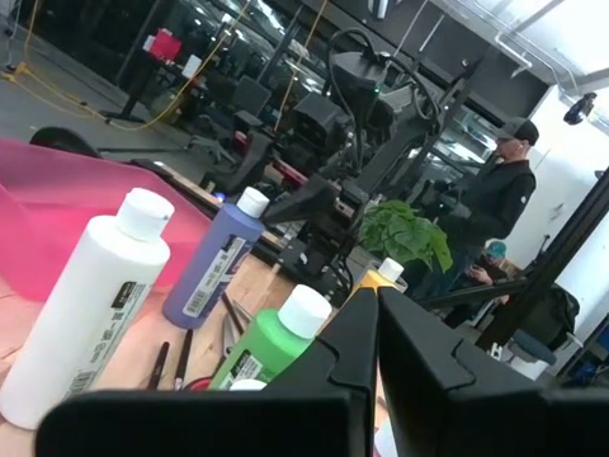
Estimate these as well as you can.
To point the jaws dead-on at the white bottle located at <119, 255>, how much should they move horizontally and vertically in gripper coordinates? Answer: In gripper coordinates, pointing the fingers straight at the white bottle located at <119, 255> calls for a shift of 13.8 centimeters left and 3.6 centimeters down.
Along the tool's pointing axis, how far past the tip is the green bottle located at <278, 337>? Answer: Something like 11.4 centimeters.
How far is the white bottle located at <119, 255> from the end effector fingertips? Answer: The fingertips are 18.4 centimeters from the white bottle located at <119, 255>.
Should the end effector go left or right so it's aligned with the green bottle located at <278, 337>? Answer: Confirmed: left.
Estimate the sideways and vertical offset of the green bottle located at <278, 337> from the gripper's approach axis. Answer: The sideways and vertical offset from the gripper's axis to the green bottle located at <278, 337> is 5.0 centimeters left and 8.8 centimeters down.
